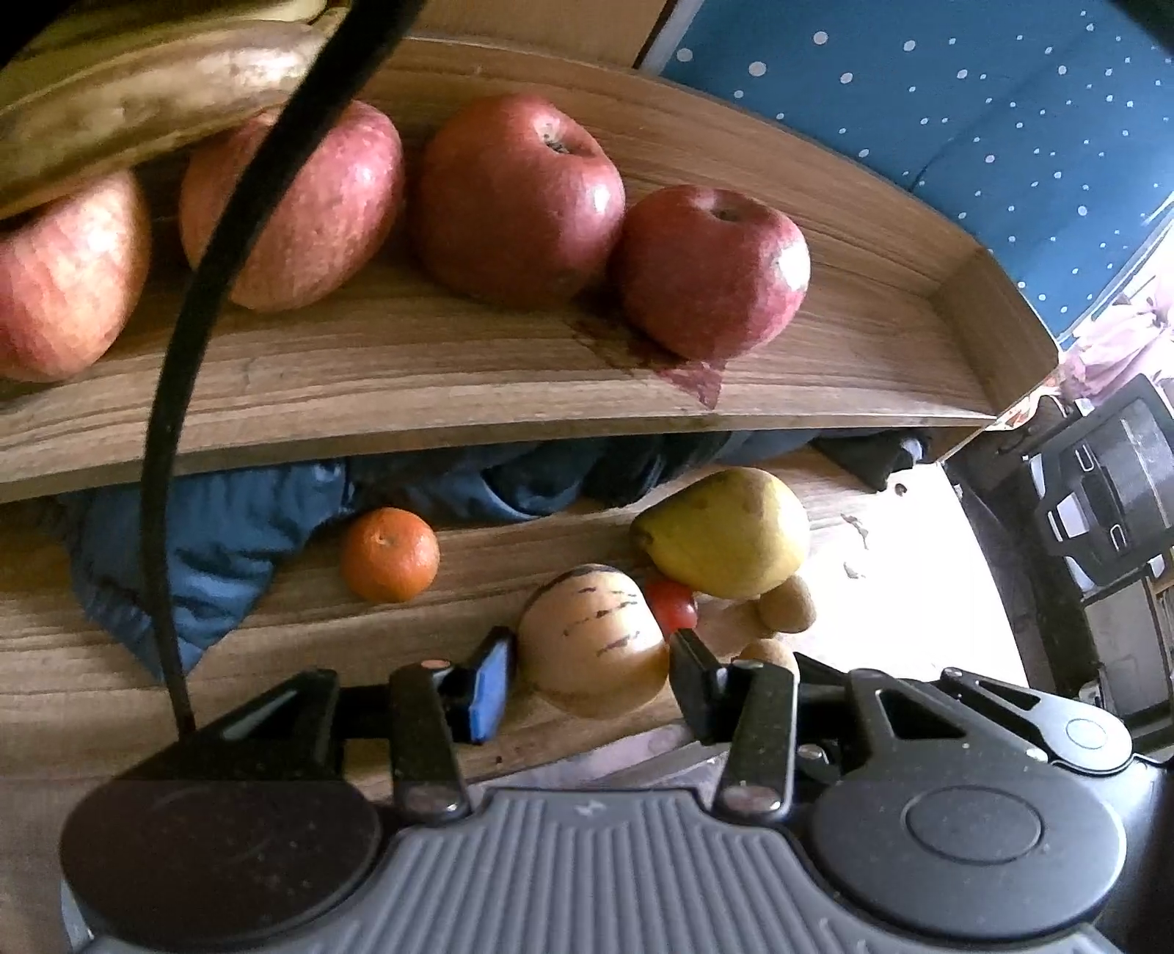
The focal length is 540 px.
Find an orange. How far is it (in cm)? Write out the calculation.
Position in the image: (389, 548)
Endpoints: (389, 508), (389, 602)
Apparent size = 602 - 508 = 94 px
True size: about 3.1 cm
Depth = focal length * true size / apparent size = 540 * 3.1 / 94 = 17.8 cm
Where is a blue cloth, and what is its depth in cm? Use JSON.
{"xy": [955, 130], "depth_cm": 19.9}
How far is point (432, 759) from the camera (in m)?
0.066
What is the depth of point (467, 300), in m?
0.162
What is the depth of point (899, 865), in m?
0.044
